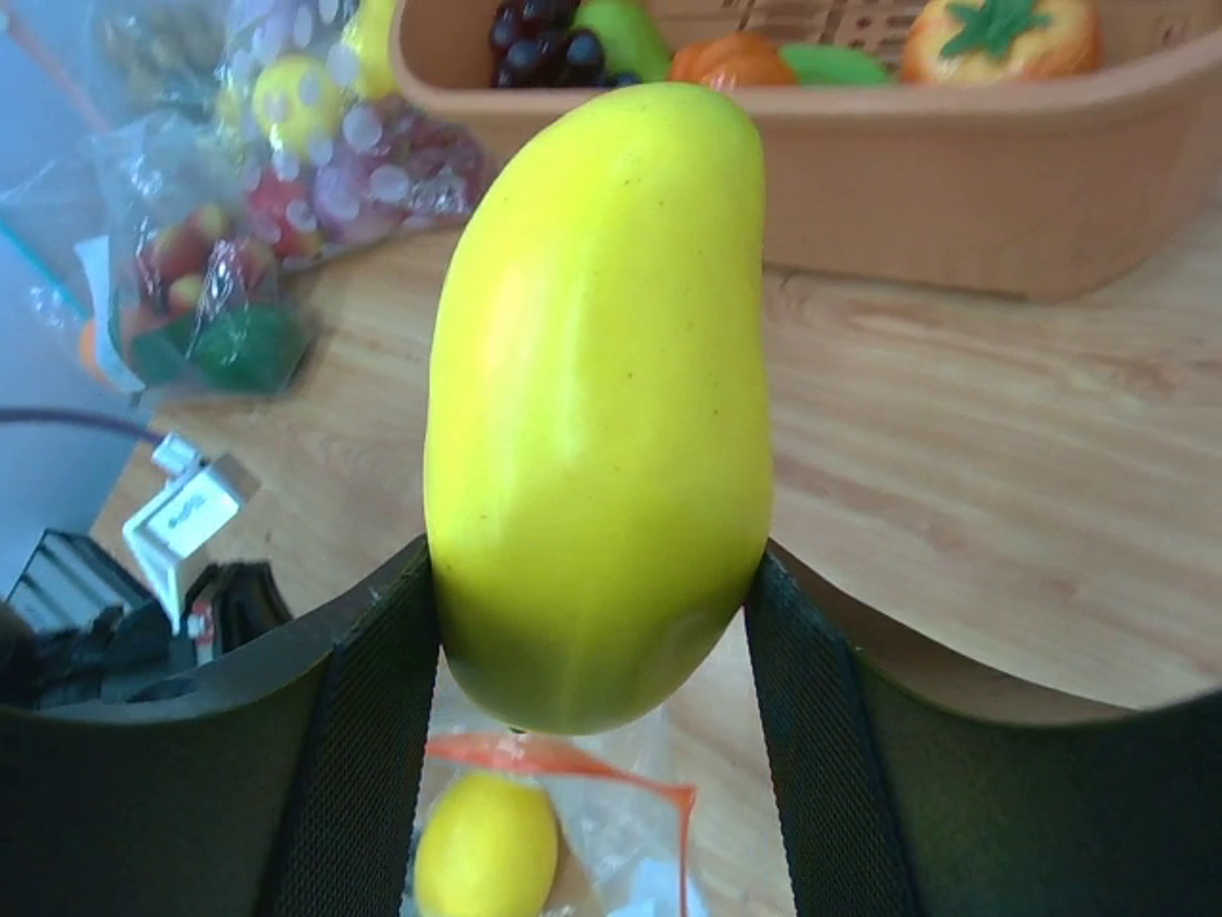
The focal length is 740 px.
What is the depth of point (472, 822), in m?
0.342
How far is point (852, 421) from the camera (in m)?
0.376
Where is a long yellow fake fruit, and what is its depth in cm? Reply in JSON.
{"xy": [600, 459], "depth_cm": 10.4}
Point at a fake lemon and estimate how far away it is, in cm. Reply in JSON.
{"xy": [489, 839], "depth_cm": 33.8}
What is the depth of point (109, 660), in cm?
32.5
